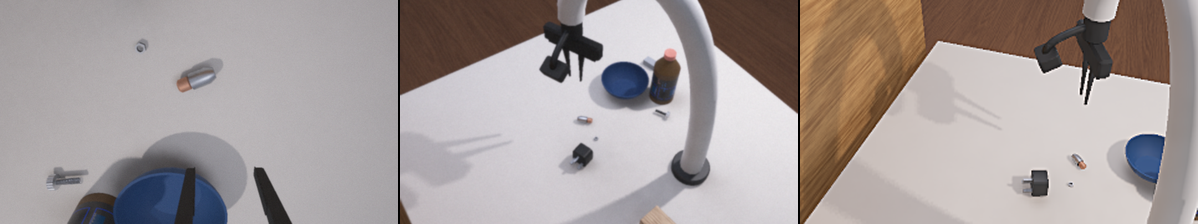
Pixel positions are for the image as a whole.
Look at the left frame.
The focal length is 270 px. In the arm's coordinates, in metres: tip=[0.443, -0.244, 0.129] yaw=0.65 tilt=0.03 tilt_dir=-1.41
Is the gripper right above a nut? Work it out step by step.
Nut: pixel (138, 50)
Where the gripper would land: (212, 64)
Offset right in the image ≈ -0.072 m
Offset up in the image ≈ 0.016 m
Image right, in the arm's axes = (cos(yaw), sin(yaw)) = (cos(0.65), sin(0.65)) = (0.796, 0.605)
Image up, in the arm's axes = (-sin(yaw), cos(yaw)) = (-0.605, 0.796)
Move = offset right × image right + offset up × image up = -0.072 × (0.796, 0.605) + 0.016 × (-0.605, 0.796) = (-0.067, -0.031) m
Target = tip + move = (0.443, -0.244) + (-0.067, -0.031) = (0.376, -0.275) m
Distance to move = √((-0.067)² + (-0.031)²) = 0.074 m
Lined up (within 0.02 m)? 0.074 ≥ 0.02, so no
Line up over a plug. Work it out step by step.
Plug: pixel (196, 79)
Where the gripper would land: (212, 64)
Offset right in the image ≈ -0.015 m
Offset up in the image ≈ -0.010 m
Image right, in the arm's axes = (cos(yaw), sin(yaw)) = (cos(0.65), sin(0.65)) = (0.796, 0.605)
Image up, in the arm's axes = (-sin(yaw), cos(yaw)) = (-0.605, 0.796)
Move = offset right × image right + offset up × image up = -0.015 × (0.796, 0.605) + (-0.010) × (-0.605, 0.796) = (-0.006, -0.017) m
Target = tip + move = (0.443, -0.244) + (-0.006, -0.017) = (0.437, -0.261) m
Distance to move = √((-0.006)² + (-0.017)²) = 0.018 m
Lined up before moving (within 0.02 m)? 0.018 < 0.02, so yes
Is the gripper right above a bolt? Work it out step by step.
Bolt: pixel (57, 180)
Where the gripper would land: (212, 64)
Offset right in the image ≈ -0.184 m
Offset up in the image ≈ -0.136 m
Image right, in the arm's axes = (cos(yaw), sin(yaw)) = (cos(0.65), sin(0.65)) = (0.796, 0.605)
Image up, in the arm's axes = (-sin(yaw), cos(yaw)) = (-0.605, 0.796)
Move = offset right × image right + offset up × image up = -0.184 × (0.796, 0.605) + (-0.136) × (-0.605, 0.796) = (-0.064, -0.220) m
Target = tip + move = (0.443, -0.244) + (-0.064, -0.220) = (0.379, -0.464) m
Distance to move = √((-0.064)² + (-0.220)²) = 0.229 m
Lined up (within 0.02 m)? 0.229 ≥ 0.02, so no
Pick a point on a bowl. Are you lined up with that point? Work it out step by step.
Bowl: pixel (165, 198)
Where the gripper would land: (212, 64)
Offset right in the image ≈ -0.060 m
Offset up in the image ≈ -0.171 m
Image right, in the arm's axes = (cos(yaw), sin(yaw)) = (cos(0.65), sin(0.65)) = (0.796, 0.605)
Image up, in the arm's axes = (-sin(yaw), cos(yaw)) = (-0.605, 0.796)
Move = offset right × image right + offset up × image up = -0.060 × (0.796, 0.605) + (-0.171) × (-0.605, 0.796) = (0.056, -0.172) m
Target = tip + move = (0.443, -0.244) + (0.056, -0.172) = (0.499, -0.416) m
Distance to move = √(0.056² + (-0.172)²) = 0.181 m
Lined up (within 0.02 m)? 0.181 ≥ 0.02, so no
